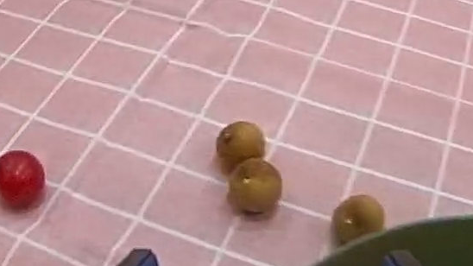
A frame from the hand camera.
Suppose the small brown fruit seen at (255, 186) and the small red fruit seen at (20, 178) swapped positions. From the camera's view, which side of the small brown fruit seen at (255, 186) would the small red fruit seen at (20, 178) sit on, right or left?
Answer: right
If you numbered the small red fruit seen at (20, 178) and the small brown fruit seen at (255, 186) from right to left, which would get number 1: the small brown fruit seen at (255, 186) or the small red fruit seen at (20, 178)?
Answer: the small brown fruit
